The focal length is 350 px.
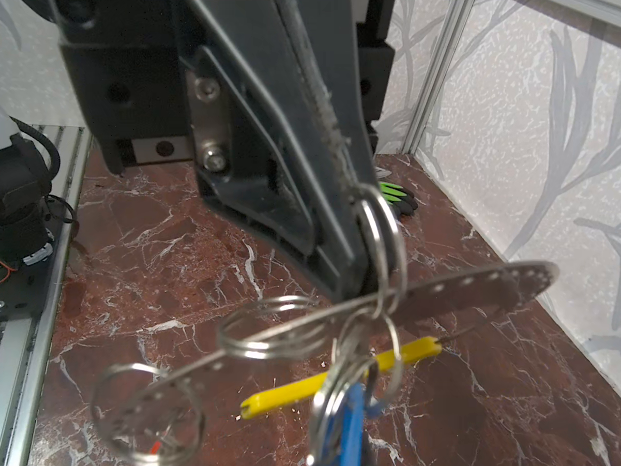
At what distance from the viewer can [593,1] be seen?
1.623 feet

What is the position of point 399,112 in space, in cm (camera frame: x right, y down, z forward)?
(23.0, -28.4, 88.1)

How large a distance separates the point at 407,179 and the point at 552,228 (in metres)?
0.313

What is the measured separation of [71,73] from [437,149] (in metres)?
0.870

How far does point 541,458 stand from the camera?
0.385m

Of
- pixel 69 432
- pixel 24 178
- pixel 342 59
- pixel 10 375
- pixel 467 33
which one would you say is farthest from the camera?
pixel 467 33

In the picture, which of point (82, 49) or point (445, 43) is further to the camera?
point (445, 43)

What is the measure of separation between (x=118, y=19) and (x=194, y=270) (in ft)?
1.444

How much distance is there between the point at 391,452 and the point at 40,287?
0.442 m

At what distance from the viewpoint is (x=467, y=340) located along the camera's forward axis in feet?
1.620

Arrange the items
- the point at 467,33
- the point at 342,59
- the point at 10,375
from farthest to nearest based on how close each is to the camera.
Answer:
the point at 467,33 → the point at 10,375 → the point at 342,59

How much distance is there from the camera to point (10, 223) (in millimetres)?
412

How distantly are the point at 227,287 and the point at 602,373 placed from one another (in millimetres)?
599

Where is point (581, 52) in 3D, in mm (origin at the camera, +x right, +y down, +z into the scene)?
(436, -270, 536)

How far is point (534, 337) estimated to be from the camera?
1.702 ft

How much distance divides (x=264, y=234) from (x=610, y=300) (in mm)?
643

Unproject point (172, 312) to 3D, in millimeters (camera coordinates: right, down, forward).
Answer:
(-171, 94, 452)

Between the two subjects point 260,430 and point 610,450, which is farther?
point 610,450

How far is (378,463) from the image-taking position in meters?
0.357

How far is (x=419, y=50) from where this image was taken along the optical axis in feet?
2.607

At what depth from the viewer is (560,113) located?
572 millimetres

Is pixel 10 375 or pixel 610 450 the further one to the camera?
pixel 610 450

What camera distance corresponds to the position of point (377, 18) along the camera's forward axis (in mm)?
126
